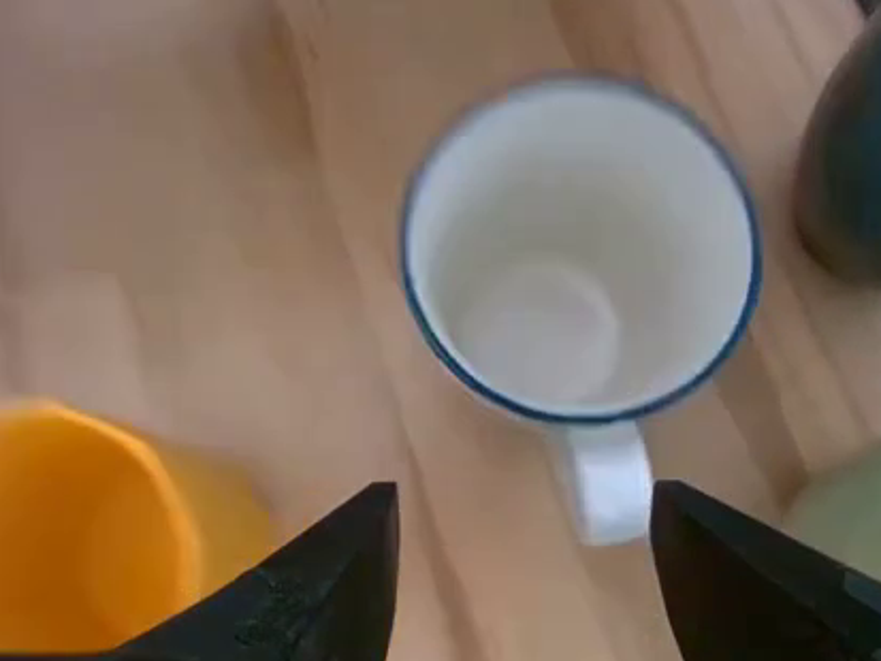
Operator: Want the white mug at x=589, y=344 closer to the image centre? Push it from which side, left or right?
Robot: right
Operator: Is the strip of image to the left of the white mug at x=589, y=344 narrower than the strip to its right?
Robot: no
